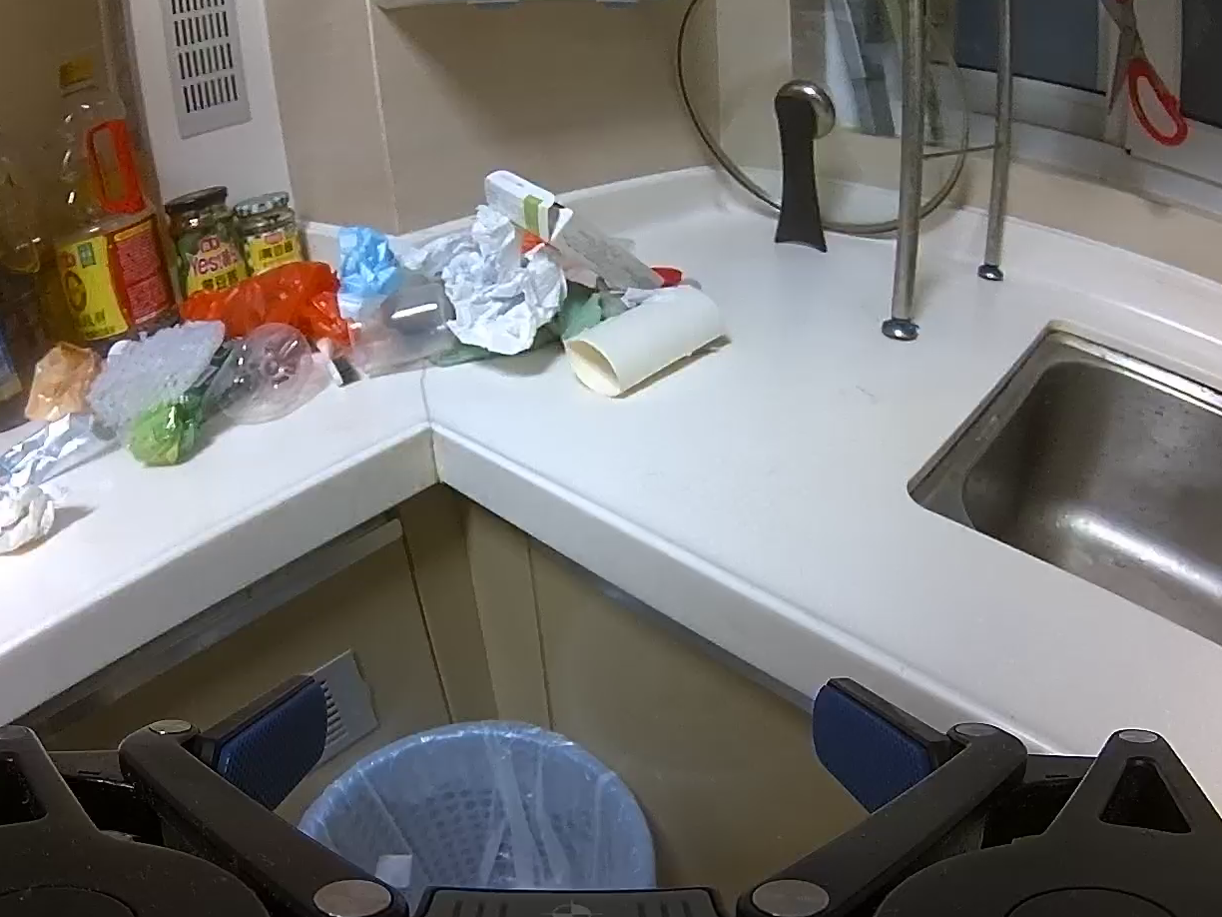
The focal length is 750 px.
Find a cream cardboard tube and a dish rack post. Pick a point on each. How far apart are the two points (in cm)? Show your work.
Cream cardboard tube: at (643, 349), depth: about 45.2 cm
Dish rack post: at (908, 114), depth: about 42.5 cm
Difference across the image: about 25.4 cm
Depth difference = 45.2 - 42.5 = 2.7 cm
Total distance = sqrt(difference across the image^2 + depth difference^2) = sqrt(25.4^2 + 2.7^2) = 25.5 cm
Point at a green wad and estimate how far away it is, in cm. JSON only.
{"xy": [164, 434], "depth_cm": 40.6}
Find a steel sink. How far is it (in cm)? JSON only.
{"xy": [1172, 503], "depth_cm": 49.9}
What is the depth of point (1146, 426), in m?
0.504
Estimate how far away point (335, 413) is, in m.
0.462
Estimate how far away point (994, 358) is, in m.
0.482
